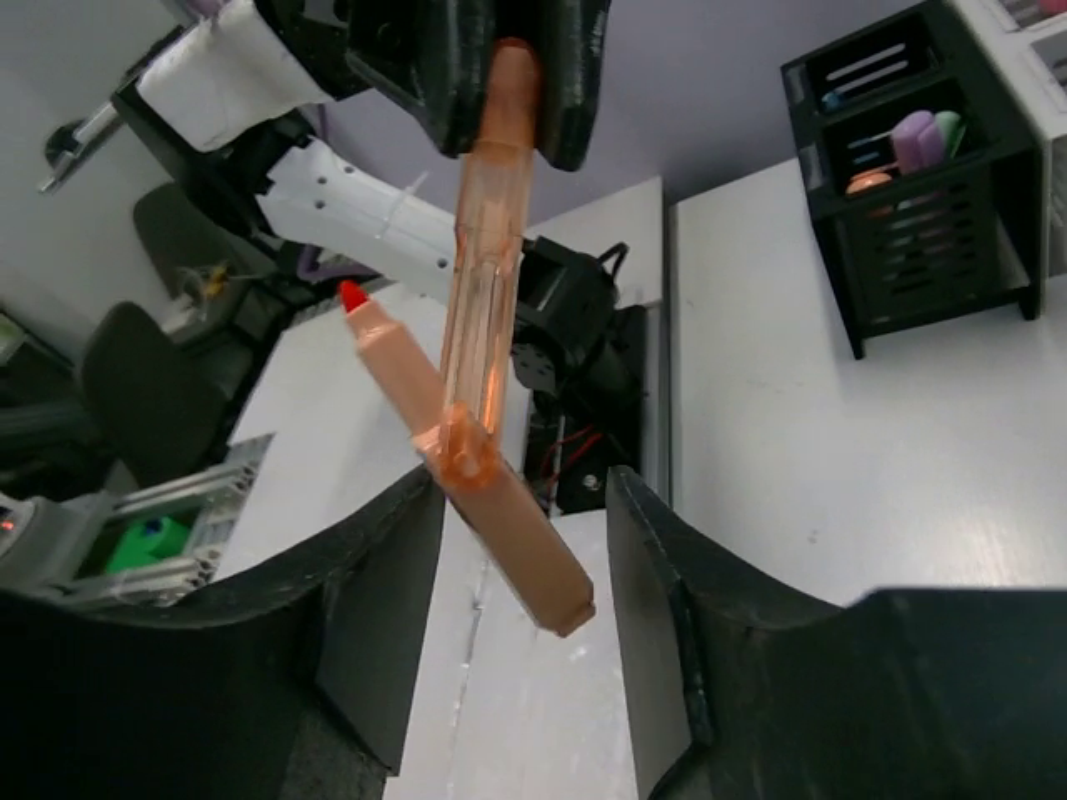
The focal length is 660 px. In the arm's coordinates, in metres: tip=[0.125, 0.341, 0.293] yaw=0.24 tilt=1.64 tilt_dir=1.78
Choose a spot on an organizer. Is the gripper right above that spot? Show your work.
Organizer: at (936, 245)
Going straight down, the gripper lands at: (522, 479)
Gap right in the image ≈ 0.163 m
Gap up in the image ≈ 0.243 m
Image right, in the arm's axes = (cos(yaw), sin(yaw)) = (cos(0.24), sin(0.24)) = (0.971, 0.238)
Image up, in the arm's axes = (-sin(yaw), cos(yaw)) = (-0.238, 0.971)
Move = gap right × image right + gap up × image up = 0.163 × (0.971, 0.238) + 0.243 × (-0.238, 0.971) = (0.100, 0.275) m
New position = tip + move = (0.125, 0.341) + (0.100, 0.275) = (0.225, 0.616) m
Distance to move = √(0.100² + 0.275²) = 0.293 m
Lined up (within 0.02 m)? 0.293 ≥ 0.02, so no
